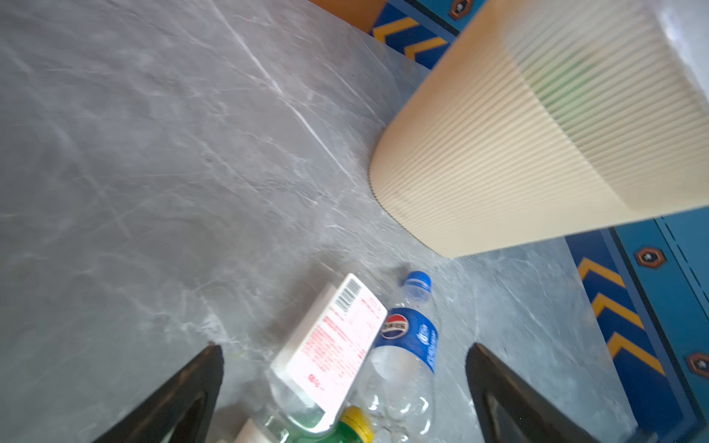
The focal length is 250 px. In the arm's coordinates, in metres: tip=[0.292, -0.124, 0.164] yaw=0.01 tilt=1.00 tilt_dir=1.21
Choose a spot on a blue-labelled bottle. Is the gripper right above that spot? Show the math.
Blue-labelled bottle: at (395, 380)
Spot straight below the gripper: (256, 351)
Offset right in the picture ≈ 0.096 m
Offset up in the picture ≈ -0.021 m
Picture right, in the arm's axes = (cos(yaw), sin(yaw)) = (cos(0.01), sin(0.01)) = (1.000, 0.010)
Picture up, in the arm's axes = (-sin(yaw), cos(yaw)) = (-0.010, 1.000)
Move = offset right × picture right + offset up × picture up = 0.096 × (1.000, 0.010) + (-0.021) × (-0.010, 1.000) = (0.096, -0.020) m
New position = tip + move = (0.292, -0.124) + (0.096, -0.020) = (0.388, -0.144) m
Distance to move = √(0.096² + (-0.020)²) = 0.098 m
Lined up (within 0.02 m)? 0.098 ≥ 0.02, so no
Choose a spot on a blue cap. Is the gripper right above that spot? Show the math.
Blue cap: at (419, 275)
Spot straight below the gripper: (256, 351)
Offset right in the picture ≈ 0.172 m
Offset up in the picture ≈ 0.072 m
Picture right, in the arm's axes = (cos(yaw), sin(yaw)) = (cos(0.01), sin(0.01)) = (1.000, 0.010)
Picture up, in the arm's axes = (-sin(yaw), cos(yaw)) = (-0.010, 1.000)
Move = offset right × picture right + offset up × picture up = 0.172 × (1.000, 0.010) + 0.072 × (-0.010, 1.000) = (0.171, 0.074) m
New position = tip + move = (0.292, -0.124) + (0.171, 0.074) = (0.463, -0.050) m
Distance to move = √(0.171² + 0.074²) = 0.186 m
Lined up (within 0.02 m)? 0.186 ≥ 0.02, so no
